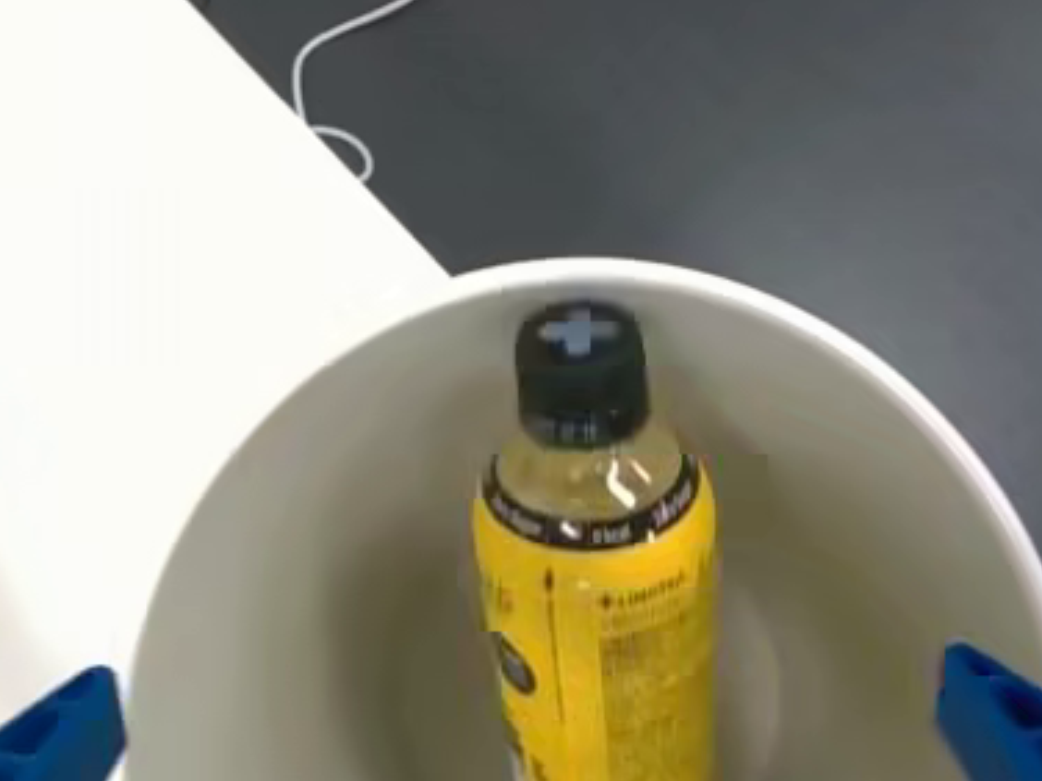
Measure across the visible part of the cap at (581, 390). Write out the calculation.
Actual size ~ 3.4 cm
Opposite edges: (581, 300), (581, 447)
Size in pixels = 447 - 300 = 147 px
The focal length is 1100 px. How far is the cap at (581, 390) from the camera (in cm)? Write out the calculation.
Depth = focal length * actual size / size in pixels = 1100 * 3.4 / 147 = 25.4 cm
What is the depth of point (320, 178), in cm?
51.7
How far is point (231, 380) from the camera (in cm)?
49.2
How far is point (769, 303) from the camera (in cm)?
25.1
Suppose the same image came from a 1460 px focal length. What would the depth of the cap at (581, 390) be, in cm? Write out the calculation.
Depth = focal length * actual size / size in pixels = 1460 * 3.4 / 147 = 33.8 cm
